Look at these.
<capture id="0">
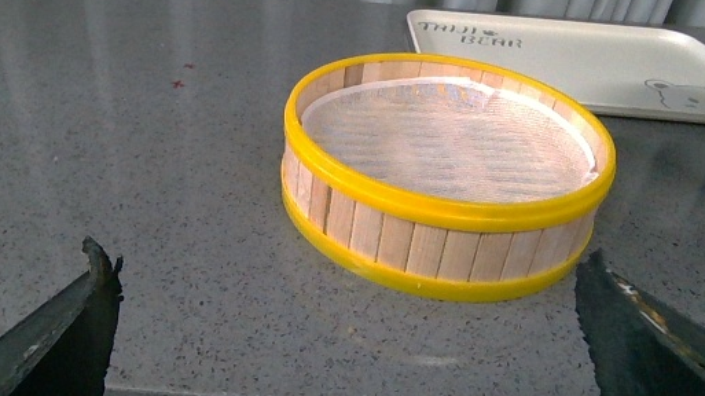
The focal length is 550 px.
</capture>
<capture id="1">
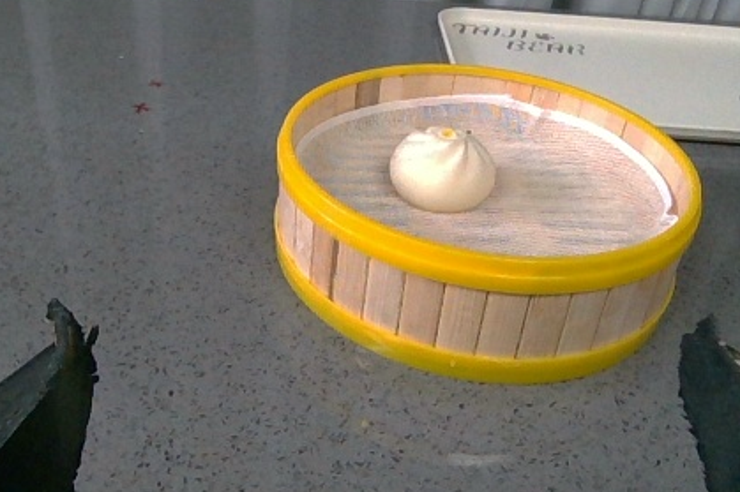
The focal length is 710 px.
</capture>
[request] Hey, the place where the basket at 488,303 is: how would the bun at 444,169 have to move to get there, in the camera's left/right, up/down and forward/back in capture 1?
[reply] 0.5 centimeters right; 6.0 centimeters down; 7.4 centimeters back
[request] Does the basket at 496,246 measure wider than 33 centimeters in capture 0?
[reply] no
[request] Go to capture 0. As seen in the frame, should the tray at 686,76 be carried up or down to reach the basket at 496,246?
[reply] down
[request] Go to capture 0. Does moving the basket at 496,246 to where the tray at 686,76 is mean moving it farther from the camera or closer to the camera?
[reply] farther
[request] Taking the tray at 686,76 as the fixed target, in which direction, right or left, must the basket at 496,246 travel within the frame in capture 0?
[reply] right
